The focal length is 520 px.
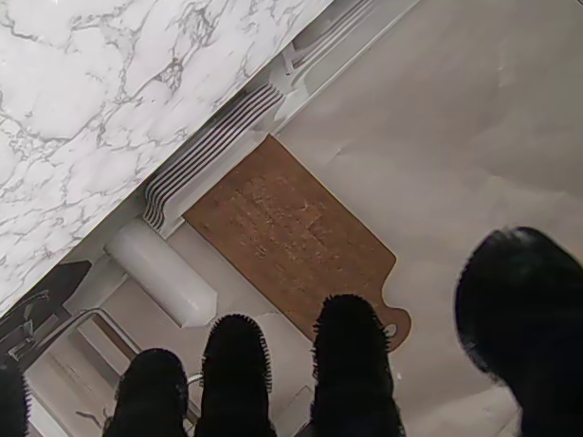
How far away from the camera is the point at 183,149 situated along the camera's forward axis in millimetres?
663

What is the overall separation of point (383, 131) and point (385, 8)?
0.186 meters

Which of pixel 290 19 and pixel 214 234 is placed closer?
pixel 290 19

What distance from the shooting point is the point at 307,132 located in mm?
724

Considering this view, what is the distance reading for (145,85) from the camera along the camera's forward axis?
39.4cm

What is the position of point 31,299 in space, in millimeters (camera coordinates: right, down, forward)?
(-324, 100, 610)

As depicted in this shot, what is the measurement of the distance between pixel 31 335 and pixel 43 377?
2.18 inches

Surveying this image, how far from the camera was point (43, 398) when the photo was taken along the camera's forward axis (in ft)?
1.970

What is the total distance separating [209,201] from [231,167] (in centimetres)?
5.5

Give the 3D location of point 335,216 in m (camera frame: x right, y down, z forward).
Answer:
(0.055, -0.002, 0.702)

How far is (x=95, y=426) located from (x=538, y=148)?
69.5 cm

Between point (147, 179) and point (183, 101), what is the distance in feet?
0.583

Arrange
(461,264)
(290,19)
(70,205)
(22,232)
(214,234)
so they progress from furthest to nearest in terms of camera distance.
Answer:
(461,264) → (214,234) → (290,19) → (70,205) → (22,232)

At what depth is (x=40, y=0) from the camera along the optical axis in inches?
8.63

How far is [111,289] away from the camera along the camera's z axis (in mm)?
641

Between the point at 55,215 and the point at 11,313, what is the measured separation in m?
0.223

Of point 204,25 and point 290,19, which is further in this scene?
point 290,19

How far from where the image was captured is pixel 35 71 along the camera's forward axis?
0.840 ft

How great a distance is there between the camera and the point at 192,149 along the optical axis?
2.180ft

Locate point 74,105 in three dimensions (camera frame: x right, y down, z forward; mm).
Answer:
(-138, -71, 319)

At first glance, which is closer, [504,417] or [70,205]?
[70,205]

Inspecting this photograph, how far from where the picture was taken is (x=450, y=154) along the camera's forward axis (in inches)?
29.14

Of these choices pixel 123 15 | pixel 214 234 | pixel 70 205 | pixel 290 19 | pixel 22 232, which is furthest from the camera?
pixel 214 234
